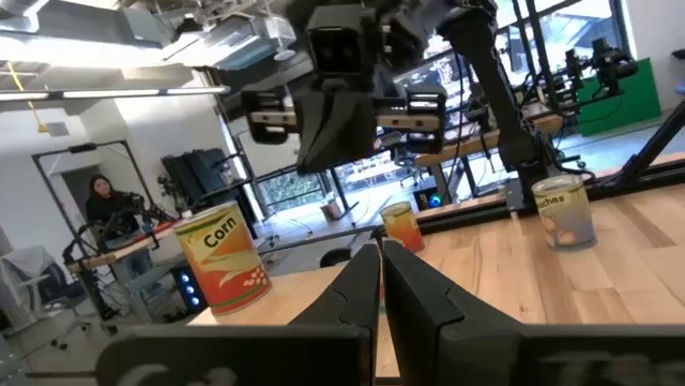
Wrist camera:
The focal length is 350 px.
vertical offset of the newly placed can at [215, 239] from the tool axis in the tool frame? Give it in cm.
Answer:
Down 9.7cm.
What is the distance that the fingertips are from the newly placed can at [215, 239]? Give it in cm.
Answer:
26.3cm.
